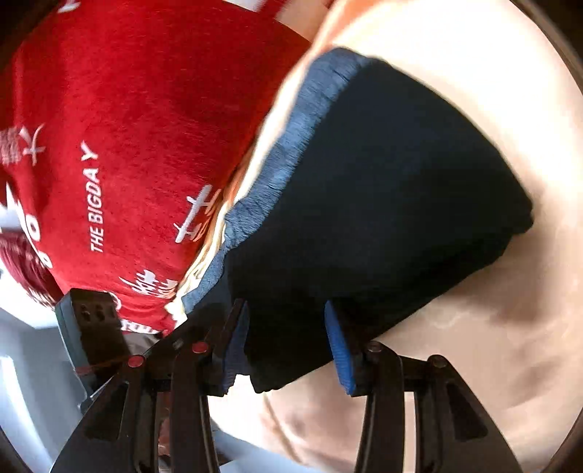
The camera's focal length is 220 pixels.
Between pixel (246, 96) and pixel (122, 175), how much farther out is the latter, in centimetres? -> 3.4 centimetres, approximately.
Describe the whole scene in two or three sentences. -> A dark, folded piece of fabric with a bluish edge lies on a pale, beige surface. Beside it is a red fabric item with white lettering and drawings. Black gripper fingers with blue parts reach in from the bottom of the view.
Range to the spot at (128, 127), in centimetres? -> 17.9 centimetres, roughly.
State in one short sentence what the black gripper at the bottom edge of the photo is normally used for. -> It is used for grasping and holding objects.
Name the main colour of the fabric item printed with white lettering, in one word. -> Red
